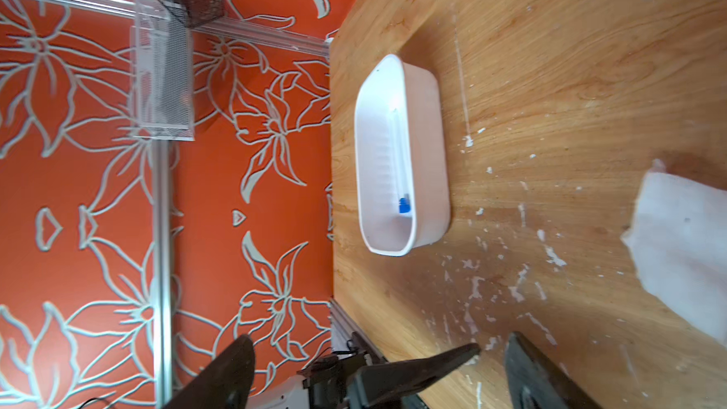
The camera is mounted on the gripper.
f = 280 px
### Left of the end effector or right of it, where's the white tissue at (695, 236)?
Relative to my fingers, the white tissue at (695, 236) is on my right.

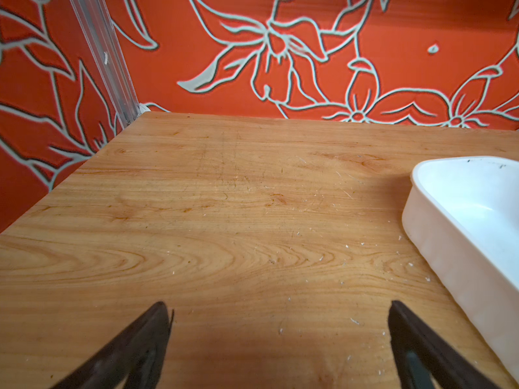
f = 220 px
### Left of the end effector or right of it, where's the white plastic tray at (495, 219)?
Relative to my fingers, the white plastic tray at (495, 219) is on my right.

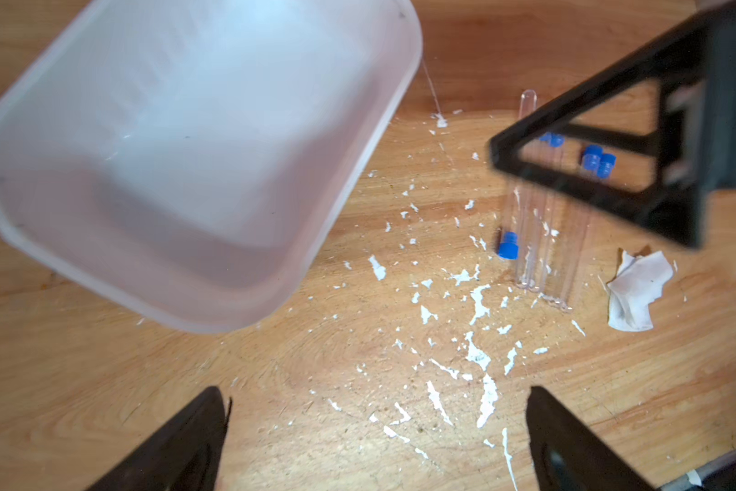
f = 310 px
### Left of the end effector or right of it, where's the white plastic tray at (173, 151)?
Relative to my fingers, the white plastic tray at (173, 151) is on my left.

